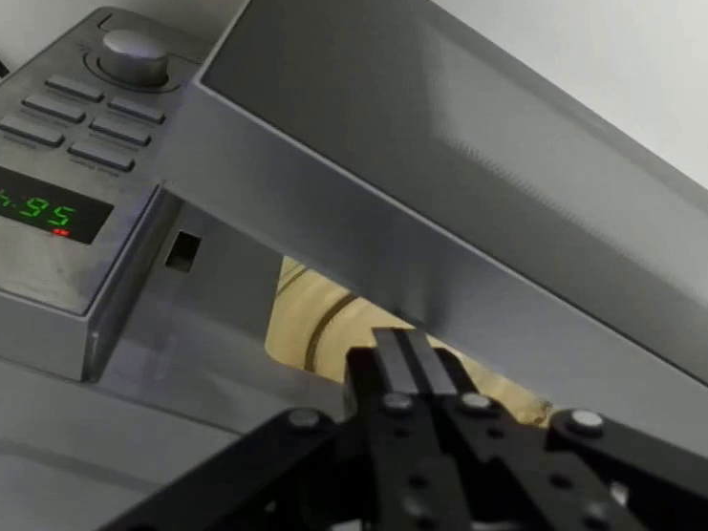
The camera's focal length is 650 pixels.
Am I right that the control panel seen at <22, 161> is closer to the camera than the spot at pixel <637, 0>, or not? Answer yes or no. Answer: yes
camera-to-spot at pixel <116, 133> minus camera-to-spot at pixel <500, 439>? No need to be exact. Answer: approx. 13 centimeters
distance camera the spot at pixel <600, 525>
No need to be exact. Answer: approx. 9 centimeters
how far is the spot at pixel <500, 439> from the control panel seen at <22, 161> in real life
No need to be exact. Answer: approx. 18 centimeters
For this image, is the spot at pixel <252, 316> less than 50 centimeters away from the camera? Answer yes or no. Answer: yes
Depth of the spot at pixel <159, 288> from the viewer? No need to be exact. Answer: approx. 23 centimeters
At what distance from the camera does the spot at pixel <55, 530> appear? No need to be exact. Answer: approx. 23 centimeters
Tell me how far it is between the spot at pixel <159, 288> and the spot at pixel <116, 133>. No need to be exact. Answer: approx. 7 centimeters
